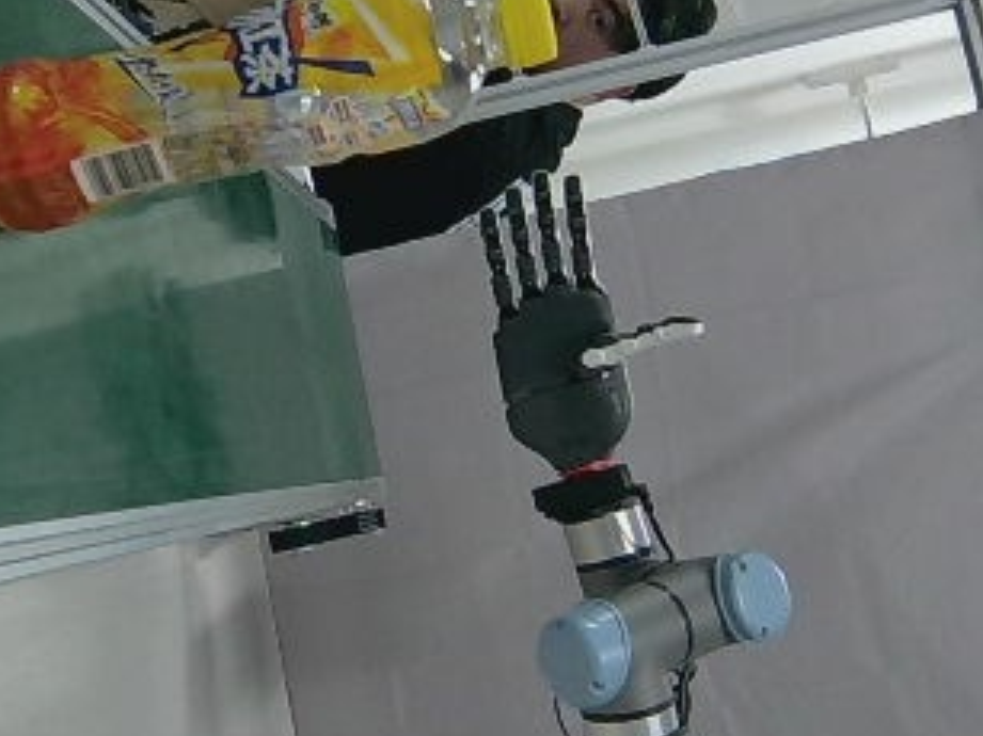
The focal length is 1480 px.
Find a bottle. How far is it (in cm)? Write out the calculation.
Location: (357, 65)
Opposite edges: (240, 16), (278, 165)
Apparent span = √((278 - 240)² + (165 - 16)²) = 154 px
Real span ≈ 5.7 cm
Distance from the camera = focal length · real span / apparent span = 1480 · 5.7 / 154 = 54.8 cm
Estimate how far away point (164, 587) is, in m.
1.341
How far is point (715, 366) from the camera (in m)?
1.653
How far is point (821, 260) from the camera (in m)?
1.637
